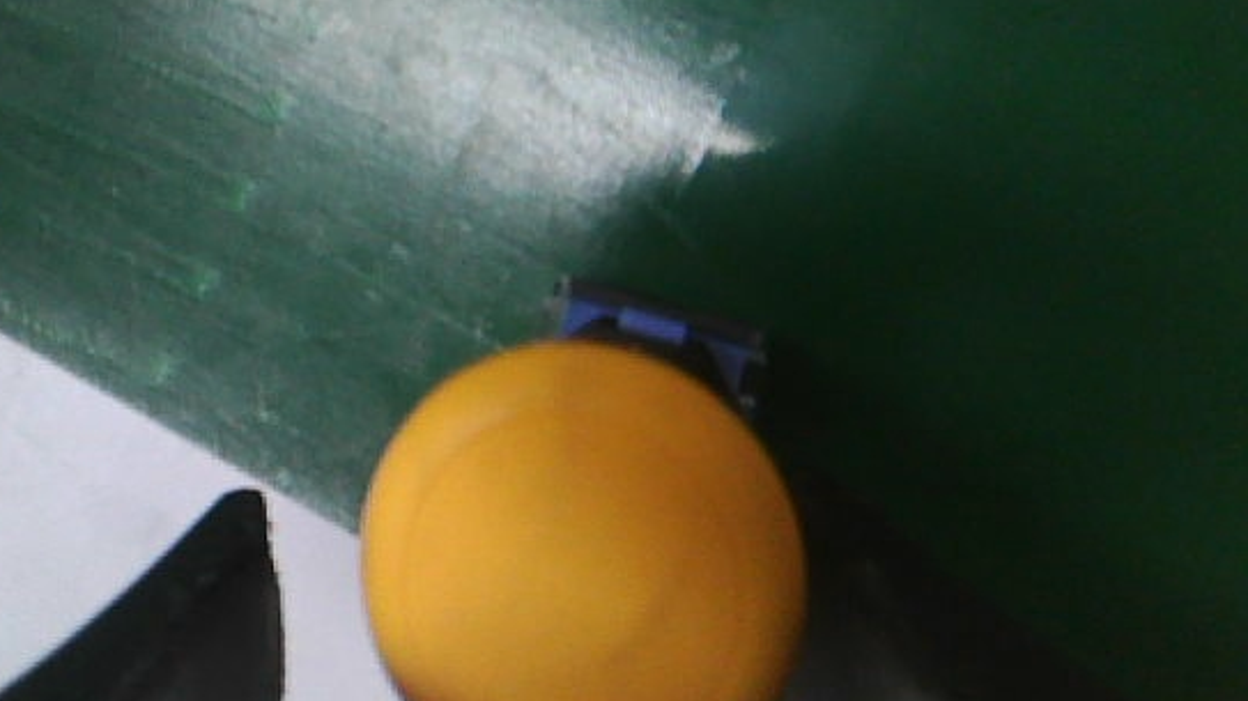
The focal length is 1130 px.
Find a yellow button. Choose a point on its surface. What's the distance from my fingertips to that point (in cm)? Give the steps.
Where the fingertips would meet: pixel (539, 566), depth ≈ 11.7 cm
Yellow button: pixel (587, 548), depth ≈ 9.4 cm
Forward = object depth - fingertip depth = 9.4 - 11.7 = -2.3 cm
Right of the fingertips ≈ 0.3 cm
Down from the fingertips ≈ -0.8 cm
Straight-line distance = √(forward² + right² + down²) = √((-2.3)² + 0.3² + (-0.8)²) = 2.5 cm
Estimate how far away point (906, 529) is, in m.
0.162
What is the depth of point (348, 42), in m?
0.175
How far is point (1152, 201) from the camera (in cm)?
15.4
